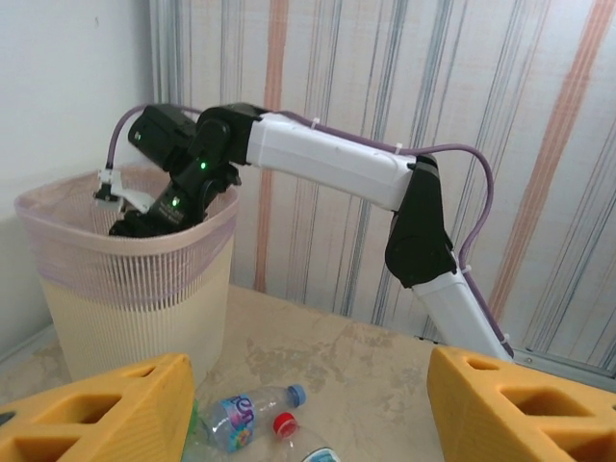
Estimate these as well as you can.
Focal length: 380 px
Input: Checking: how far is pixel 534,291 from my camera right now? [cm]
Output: 73.2 centimeters.
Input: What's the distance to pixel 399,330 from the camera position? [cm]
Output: 85.9 centimeters.
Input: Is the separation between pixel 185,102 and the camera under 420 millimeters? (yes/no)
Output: No.
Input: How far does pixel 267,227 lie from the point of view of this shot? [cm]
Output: 88.5 centimeters.
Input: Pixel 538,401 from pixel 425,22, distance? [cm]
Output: 70.7 centimeters.
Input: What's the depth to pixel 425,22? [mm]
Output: 640 millimeters.
